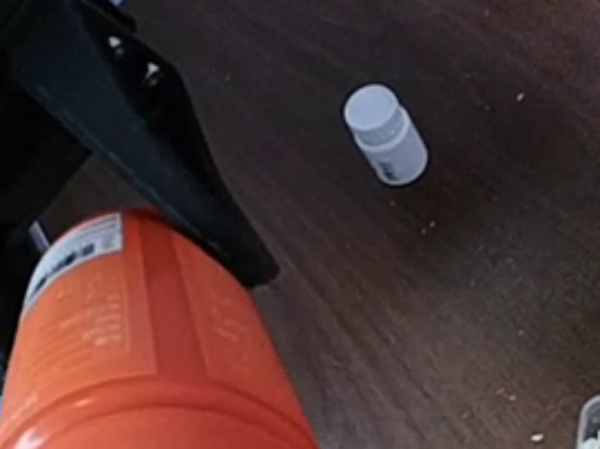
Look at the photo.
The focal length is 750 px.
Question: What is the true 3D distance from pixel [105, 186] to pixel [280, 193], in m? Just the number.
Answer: 0.157

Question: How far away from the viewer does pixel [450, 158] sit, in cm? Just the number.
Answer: 43.0

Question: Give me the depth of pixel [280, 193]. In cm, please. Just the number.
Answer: 47.1

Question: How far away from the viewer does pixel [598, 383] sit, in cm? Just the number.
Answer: 33.9

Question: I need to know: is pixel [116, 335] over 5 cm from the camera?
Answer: Yep.

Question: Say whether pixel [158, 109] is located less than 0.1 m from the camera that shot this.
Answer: Nope.

